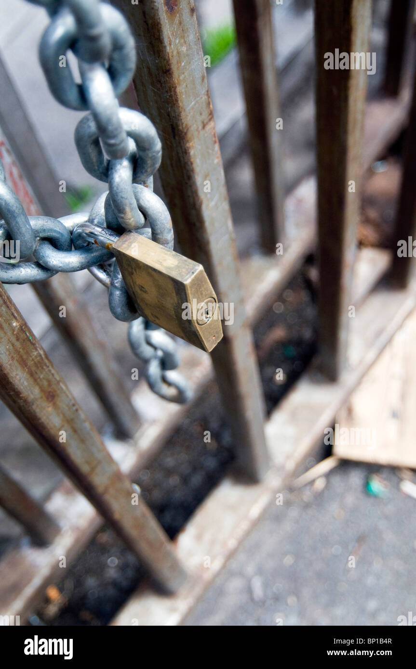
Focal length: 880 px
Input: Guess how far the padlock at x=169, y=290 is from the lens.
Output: around 35.5cm
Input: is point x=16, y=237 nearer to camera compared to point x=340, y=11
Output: yes
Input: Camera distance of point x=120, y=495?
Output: around 47.4cm
